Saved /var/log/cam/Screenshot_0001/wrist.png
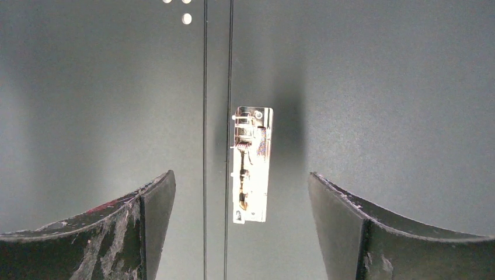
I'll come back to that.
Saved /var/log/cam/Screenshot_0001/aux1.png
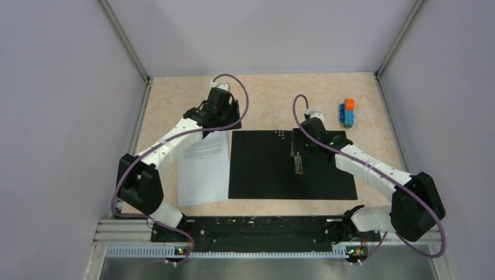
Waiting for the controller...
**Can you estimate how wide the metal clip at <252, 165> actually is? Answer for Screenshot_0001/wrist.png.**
31 mm

